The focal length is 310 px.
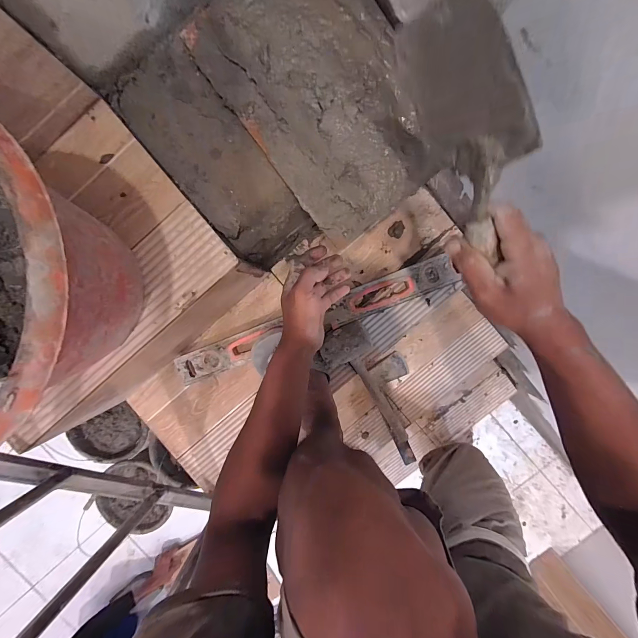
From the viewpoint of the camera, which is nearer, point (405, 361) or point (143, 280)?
point (143, 280)

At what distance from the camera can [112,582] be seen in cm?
140.0

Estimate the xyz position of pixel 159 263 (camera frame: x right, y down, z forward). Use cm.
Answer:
(-20.3, -7.0, 39.8)

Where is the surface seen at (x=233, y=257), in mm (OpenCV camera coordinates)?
(-108, -77, 397)

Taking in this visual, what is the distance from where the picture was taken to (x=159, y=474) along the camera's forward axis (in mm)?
1083

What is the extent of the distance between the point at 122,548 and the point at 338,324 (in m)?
1.587

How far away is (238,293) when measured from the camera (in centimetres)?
61.4

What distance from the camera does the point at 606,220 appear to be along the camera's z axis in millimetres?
320

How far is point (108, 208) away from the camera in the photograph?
15.49 inches

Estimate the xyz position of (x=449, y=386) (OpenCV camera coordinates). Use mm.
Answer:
(354, 185, 854)

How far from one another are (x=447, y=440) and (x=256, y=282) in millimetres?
867

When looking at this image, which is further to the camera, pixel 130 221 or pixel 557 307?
pixel 130 221

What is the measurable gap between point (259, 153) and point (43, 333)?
1.051 feet

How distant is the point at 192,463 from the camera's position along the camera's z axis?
2.121 feet

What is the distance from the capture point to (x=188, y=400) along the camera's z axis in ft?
2.087

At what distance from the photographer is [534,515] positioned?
1324 millimetres

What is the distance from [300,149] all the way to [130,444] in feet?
3.944

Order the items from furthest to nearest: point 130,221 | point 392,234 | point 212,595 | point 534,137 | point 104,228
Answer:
1. point 392,234
2. point 130,221
3. point 104,228
4. point 212,595
5. point 534,137

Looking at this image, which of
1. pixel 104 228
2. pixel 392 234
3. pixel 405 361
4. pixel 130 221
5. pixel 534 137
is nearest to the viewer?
pixel 534 137

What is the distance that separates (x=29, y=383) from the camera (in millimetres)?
213

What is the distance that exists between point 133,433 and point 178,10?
121.1 centimetres

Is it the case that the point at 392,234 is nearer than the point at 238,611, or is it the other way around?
the point at 238,611

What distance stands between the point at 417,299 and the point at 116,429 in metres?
1.167
